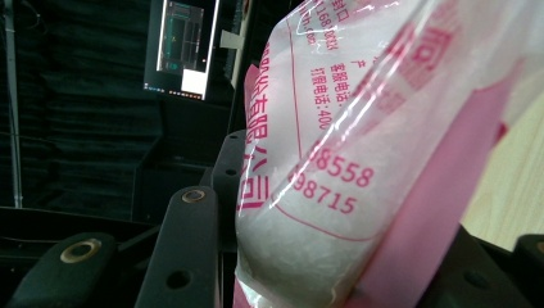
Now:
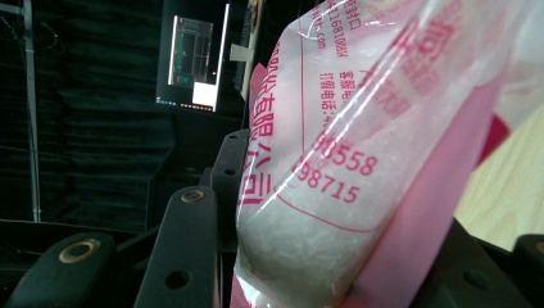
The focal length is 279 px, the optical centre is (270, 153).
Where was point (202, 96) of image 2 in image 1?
[191, 84]
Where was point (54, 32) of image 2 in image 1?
[36, 12]
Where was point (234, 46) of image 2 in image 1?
[224, 33]
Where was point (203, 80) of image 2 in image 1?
[192, 67]
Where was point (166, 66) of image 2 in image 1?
[154, 51]
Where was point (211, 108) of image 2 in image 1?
[200, 96]
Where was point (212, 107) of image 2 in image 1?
[201, 95]
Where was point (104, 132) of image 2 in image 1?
[90, 118]
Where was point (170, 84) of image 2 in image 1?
[158, 70]
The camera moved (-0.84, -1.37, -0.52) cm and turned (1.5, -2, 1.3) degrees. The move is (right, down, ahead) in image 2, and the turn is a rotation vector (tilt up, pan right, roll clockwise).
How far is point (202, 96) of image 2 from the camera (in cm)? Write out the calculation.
Same point in image 1: (191, 84)
Lens distortion: small
Corrected for the turn = (191, 84) rotated by (-1.5, 2, -1.3) degrees = (200, 94)
Shift in x = 200 − 202 = -2 px, too small to triangulate
Estimated depth ≈ 173.8 cm
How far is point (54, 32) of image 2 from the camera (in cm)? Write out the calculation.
Same point in image 1: (36, 12)
Lens distortion: small
Corrected for the turn = (36, 12) rotated by (-1.5, 2, -1.3) degrees = (52, 30)
Shift in x = 52 − 54 = -2 px, too small to triangulate
Estimated depth ≈ 190.4 cm
